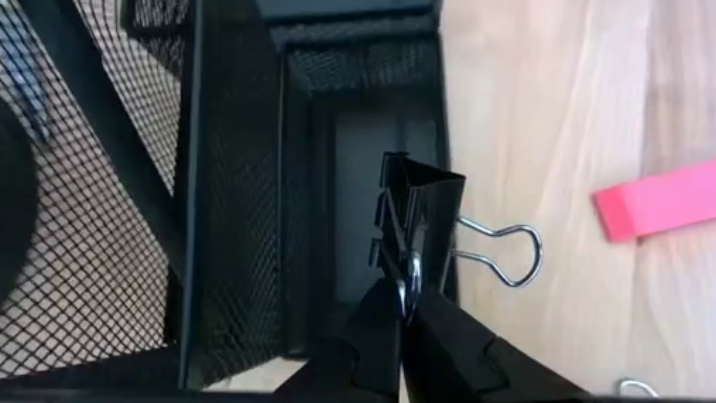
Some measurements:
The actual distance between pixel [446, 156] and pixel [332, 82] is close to 5.6 centimetres.
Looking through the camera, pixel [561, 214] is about 17.5 centimetres away.
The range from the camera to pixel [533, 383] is 5.8 centimetres.
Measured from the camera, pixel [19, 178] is 19.0 centimetres away.
